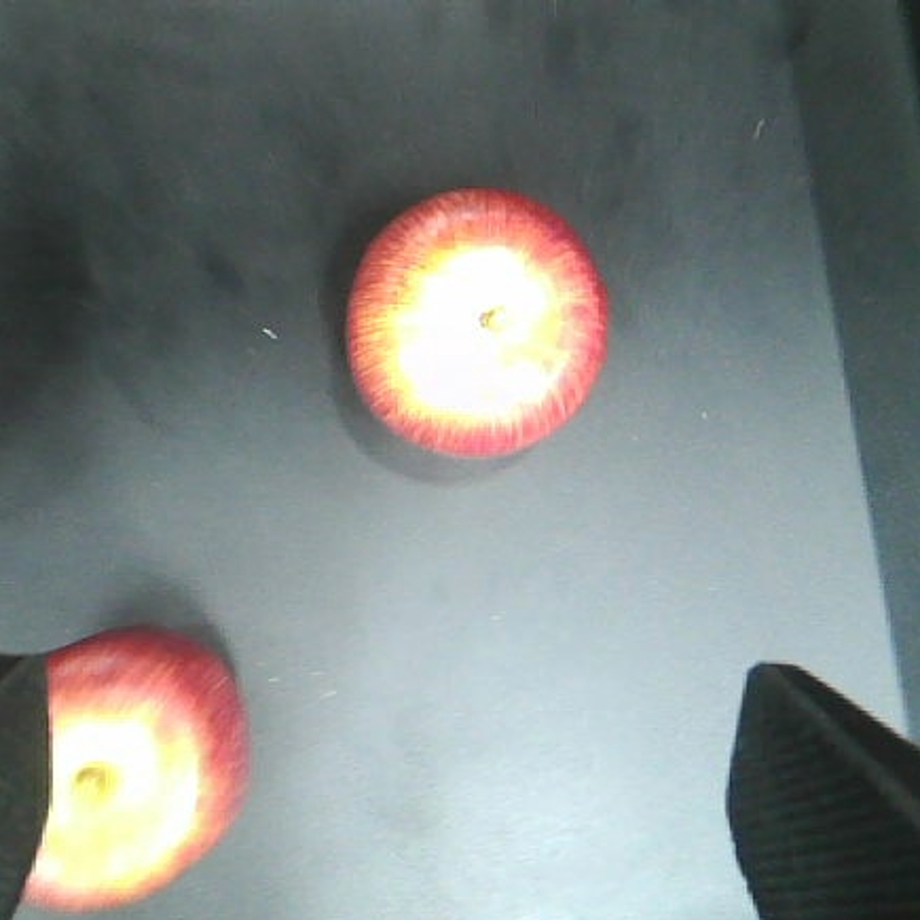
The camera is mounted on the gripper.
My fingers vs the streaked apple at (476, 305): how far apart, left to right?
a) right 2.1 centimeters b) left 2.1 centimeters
a)
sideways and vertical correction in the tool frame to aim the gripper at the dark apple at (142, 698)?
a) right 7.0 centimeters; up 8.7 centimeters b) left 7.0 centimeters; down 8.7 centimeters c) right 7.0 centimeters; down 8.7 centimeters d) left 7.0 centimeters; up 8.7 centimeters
b)
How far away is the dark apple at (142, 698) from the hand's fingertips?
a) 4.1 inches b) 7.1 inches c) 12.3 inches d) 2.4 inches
b)
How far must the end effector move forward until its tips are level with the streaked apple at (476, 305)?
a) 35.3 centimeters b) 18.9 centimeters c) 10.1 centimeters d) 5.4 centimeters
b)
